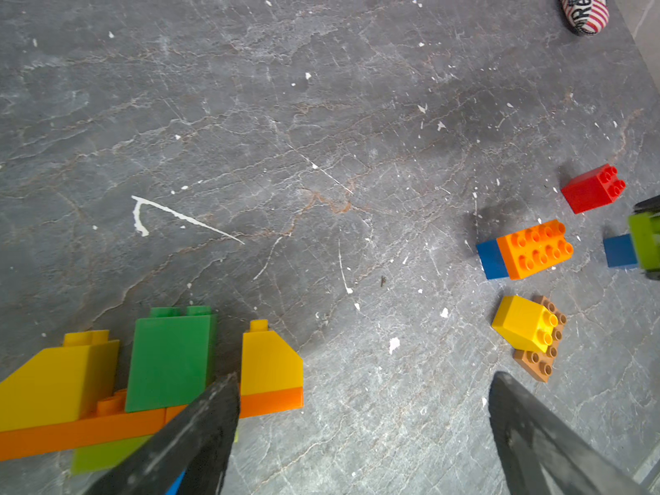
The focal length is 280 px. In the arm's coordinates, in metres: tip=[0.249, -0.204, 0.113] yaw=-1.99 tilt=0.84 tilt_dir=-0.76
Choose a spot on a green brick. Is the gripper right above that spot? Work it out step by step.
Green brick: pixel (169, 359)
Where the gripper would land: (311, 363)
Offset right in the picture: about -0.073 m
Offset up in the picture: about 0.007 m
Picture right, in the arm's axes = (cos(yaw), sin(yaw)) = (cos(-1.99), sin(-1.99)) = (-0.407, -0.913)
Picture up, in the arm's axes = (-sin(yaw), cos(yaw)) = (0.913, -0.407)
Move = offset right * picture right + offset up * picture up = -0.073 * (-0.407, -0.913) + 0.007 * (0.913, -0.407) = (0.036, 0.064) m
New position = tip + move = (0.249, -0.204) + (0.036, 0.064) = (0.285, -0.140) m
Distance to move = sqrt(0.036^2 + 0.064^2) = 0.073 m
Lined up (within 0.02 m)? 0.073 >= 0.02, so no
